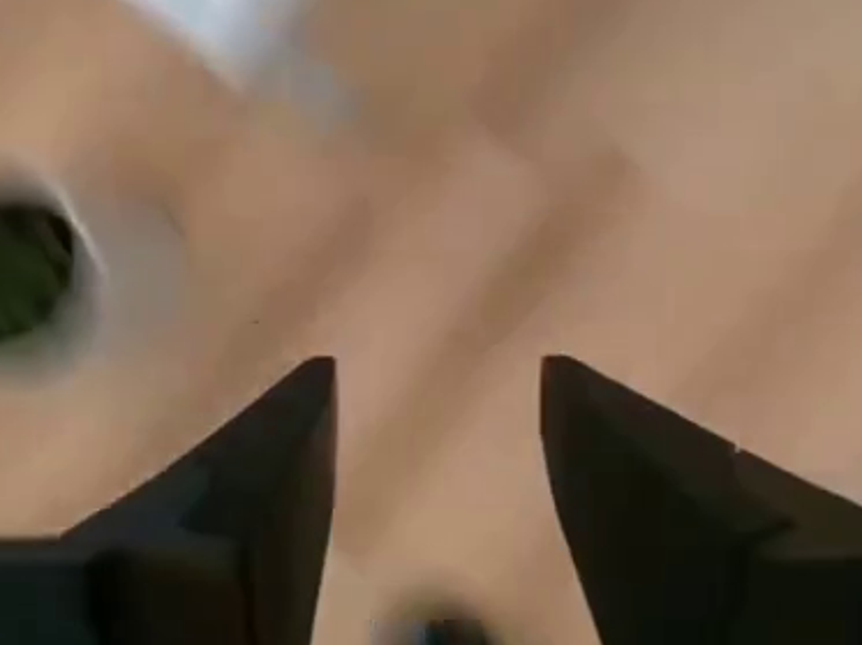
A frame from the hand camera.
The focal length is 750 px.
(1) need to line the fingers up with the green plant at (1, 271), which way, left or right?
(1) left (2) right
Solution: (1) left
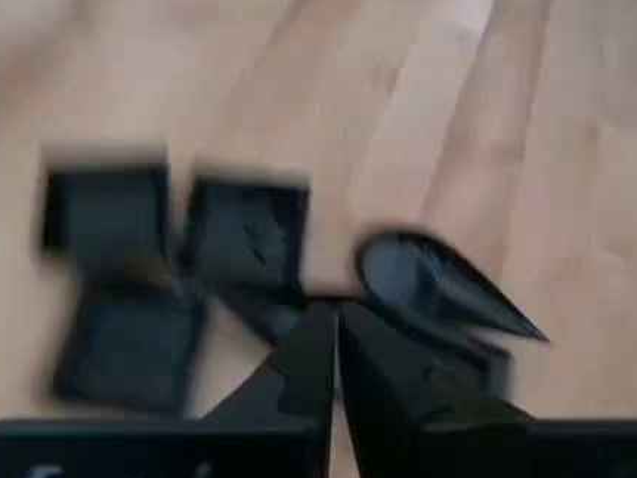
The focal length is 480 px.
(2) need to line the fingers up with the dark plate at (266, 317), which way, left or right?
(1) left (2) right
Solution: (1) left
